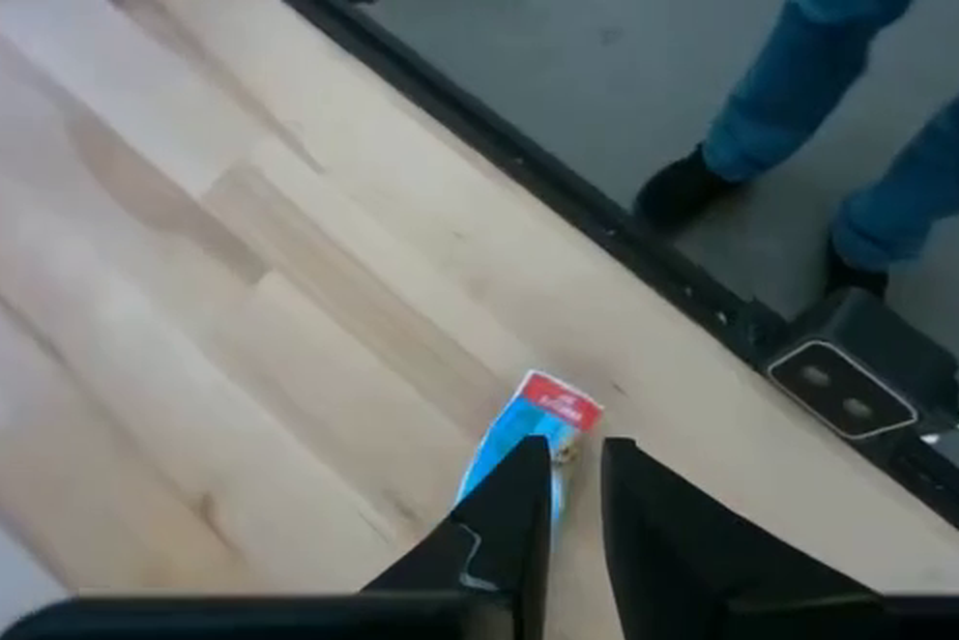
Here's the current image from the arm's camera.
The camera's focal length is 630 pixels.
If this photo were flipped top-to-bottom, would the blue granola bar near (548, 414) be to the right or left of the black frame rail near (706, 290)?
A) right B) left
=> B
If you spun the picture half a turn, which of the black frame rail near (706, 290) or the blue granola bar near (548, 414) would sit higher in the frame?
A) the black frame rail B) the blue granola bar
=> B
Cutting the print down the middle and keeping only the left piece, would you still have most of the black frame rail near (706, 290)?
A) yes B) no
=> B
